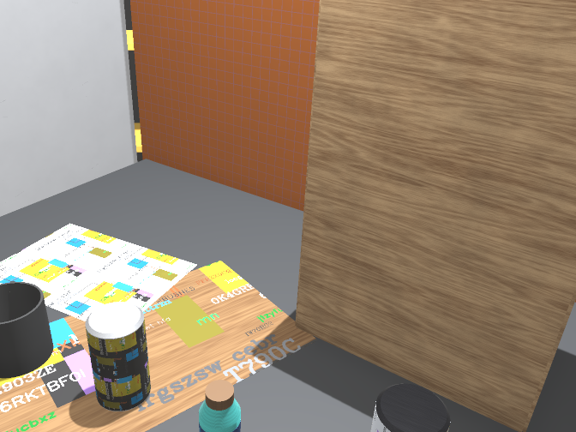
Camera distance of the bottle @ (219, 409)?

54.9 cm.

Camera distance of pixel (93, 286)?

87.0 cm.

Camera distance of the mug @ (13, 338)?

66.4 cm.

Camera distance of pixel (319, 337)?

78.9 cm.

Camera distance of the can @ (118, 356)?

60.7 cm.

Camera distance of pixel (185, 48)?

115.3 cm.

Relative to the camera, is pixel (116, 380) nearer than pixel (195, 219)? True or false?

True.

